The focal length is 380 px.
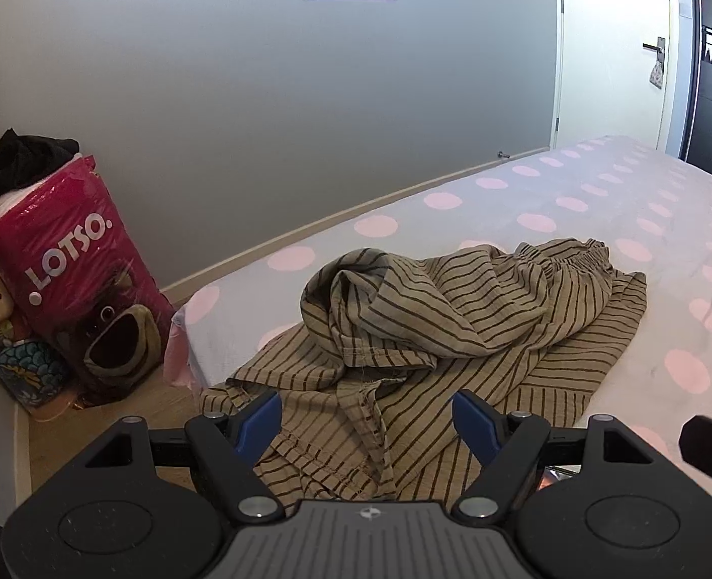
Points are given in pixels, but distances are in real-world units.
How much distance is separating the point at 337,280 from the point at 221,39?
1142 mm

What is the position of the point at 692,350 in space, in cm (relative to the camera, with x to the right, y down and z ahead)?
(38.2, 6.4, 29.7)

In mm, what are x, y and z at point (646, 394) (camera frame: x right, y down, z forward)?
(275, 96, 269)

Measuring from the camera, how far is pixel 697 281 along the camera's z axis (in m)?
0.391

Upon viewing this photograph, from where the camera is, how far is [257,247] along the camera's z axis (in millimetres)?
1419

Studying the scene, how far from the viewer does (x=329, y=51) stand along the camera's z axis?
1.193 m

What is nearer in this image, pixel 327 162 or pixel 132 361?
pixel 132 361

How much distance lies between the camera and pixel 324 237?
538 mm

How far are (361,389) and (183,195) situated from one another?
44.98 inches

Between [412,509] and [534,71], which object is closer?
[412,509]

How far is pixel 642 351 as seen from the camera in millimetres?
308

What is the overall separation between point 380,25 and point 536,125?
4.097 ft

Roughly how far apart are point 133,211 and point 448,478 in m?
1.216

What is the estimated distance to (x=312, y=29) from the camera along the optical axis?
3.677ft

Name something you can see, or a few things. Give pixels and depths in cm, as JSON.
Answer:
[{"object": "pink LOTSO bag", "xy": [66, 269], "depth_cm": 65.5}, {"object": "bed", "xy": [618, 208], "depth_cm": 57.4}]

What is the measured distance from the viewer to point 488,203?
58.2cm

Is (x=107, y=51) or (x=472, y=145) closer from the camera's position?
(x=107, y=51)

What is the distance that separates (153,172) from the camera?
1051 millimetres
